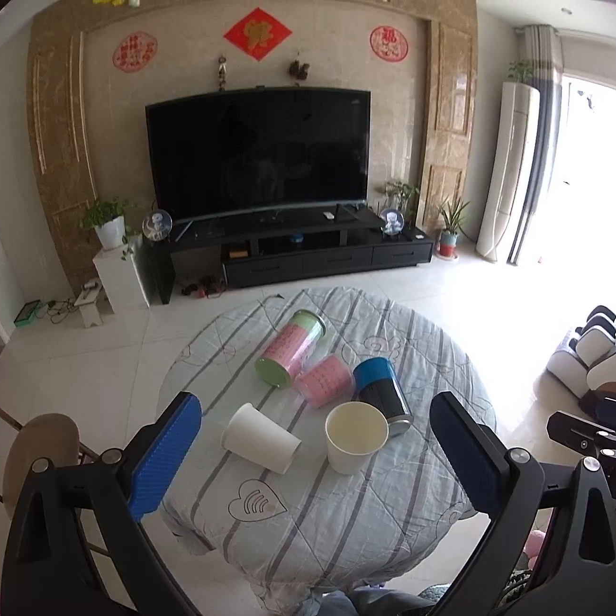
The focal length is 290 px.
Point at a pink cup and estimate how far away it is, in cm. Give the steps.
Location: (329, 381)
Edge pixels: (305, 399), (349, 368)
Apparent size = √((349 − 305)² + (399 − 368)²) = 54 px
Actual size ≈ 8.0 cm
Depth = focal length × actual size ÷ apparent size = 290 × 8.0 ÷ 54 = 43.0 cm
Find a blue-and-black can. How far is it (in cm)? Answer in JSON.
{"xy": [376, 385], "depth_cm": 39.3}
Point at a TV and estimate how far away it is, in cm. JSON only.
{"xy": [260, 148], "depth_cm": 158.1}
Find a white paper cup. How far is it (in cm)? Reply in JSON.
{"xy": [252, 435], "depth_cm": 32.8}
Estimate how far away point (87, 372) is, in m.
1.30
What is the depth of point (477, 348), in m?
1.49
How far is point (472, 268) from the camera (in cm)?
222.3
